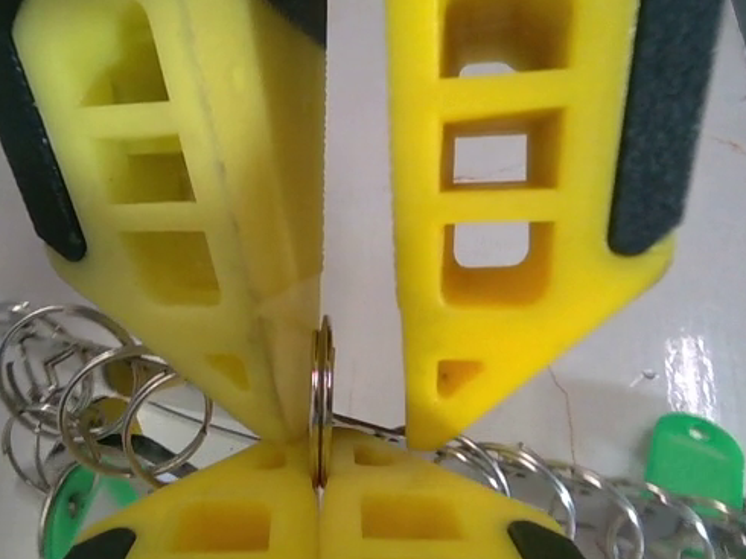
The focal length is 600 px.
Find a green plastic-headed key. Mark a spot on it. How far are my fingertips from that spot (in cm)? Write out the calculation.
Where the fingertips would meet: pixel (323, 462), depth ≈ 9.4 cm
Green plastic-headed key: pixel (693, 462), depth ≈ 16.2 cm
Ahead = object depth - fingertip depth = 16.2 - 9.4 = 6.8 cm
Right of the fingertips ≈ 10.2 cm
Down from the fingertips ≈ 2.6 cm
Distance = sqrt(ahead^2 + right^2 + down^2) = sqrt(6.8^2 + 10.2^2 + 2.6^2) = 12.5 cm
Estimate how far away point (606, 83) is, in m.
0.050
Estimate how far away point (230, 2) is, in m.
0.062
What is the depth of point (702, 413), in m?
0.174
